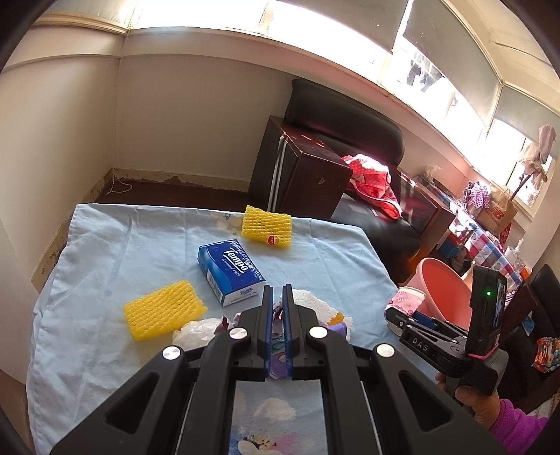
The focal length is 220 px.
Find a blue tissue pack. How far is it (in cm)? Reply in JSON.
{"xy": [234, 278], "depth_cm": 22.6}
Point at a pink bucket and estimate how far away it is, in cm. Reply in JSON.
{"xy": [448, 296], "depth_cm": 38.5}
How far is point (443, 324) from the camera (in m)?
0.200
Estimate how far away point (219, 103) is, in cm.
97.7
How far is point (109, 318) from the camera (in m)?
0.160
